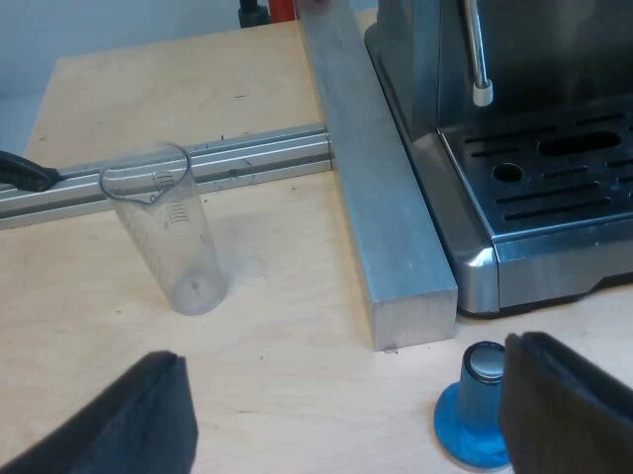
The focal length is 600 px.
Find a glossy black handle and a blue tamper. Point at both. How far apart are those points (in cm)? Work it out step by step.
Glossy black handle: at (23, 173), depth ≈ 47.4 cm
Blue tamper: at (467, 409), depth ≈ 30.4 cm
Gap across the image ≈ 33.9 cm
Depth gap = 47.4 - 30.4 = 17.0 cm
Distance = √(gap across the image² + depth gap²) = √(33.9² + 17.0²) = 37.9 cm
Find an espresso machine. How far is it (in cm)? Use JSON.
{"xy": [508, 94], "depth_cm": 42.4}
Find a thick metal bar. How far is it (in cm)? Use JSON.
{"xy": [411, 288], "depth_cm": 34.3}
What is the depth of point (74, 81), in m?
0.65
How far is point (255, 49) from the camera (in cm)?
65.6
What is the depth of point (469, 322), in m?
0.39
